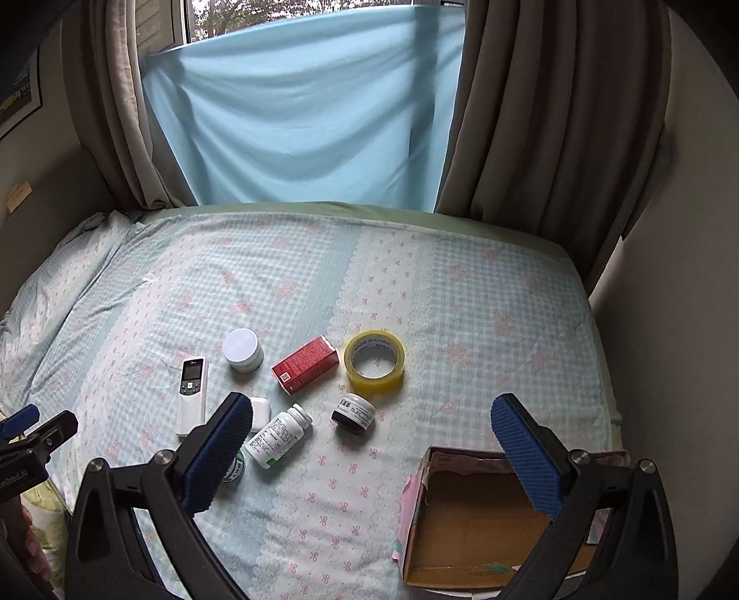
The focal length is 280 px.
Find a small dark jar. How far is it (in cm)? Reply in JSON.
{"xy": [354, 413], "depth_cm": 37.9}
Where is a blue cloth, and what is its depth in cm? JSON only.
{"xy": [305, 106], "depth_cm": 73.6}
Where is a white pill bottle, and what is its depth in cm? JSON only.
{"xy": [278, 435], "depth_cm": 36.3}
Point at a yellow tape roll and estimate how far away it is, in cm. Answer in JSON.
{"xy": [374, 361], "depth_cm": 47.9}
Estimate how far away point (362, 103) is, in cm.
70.8
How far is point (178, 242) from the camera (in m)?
0.714
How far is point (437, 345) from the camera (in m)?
0.491
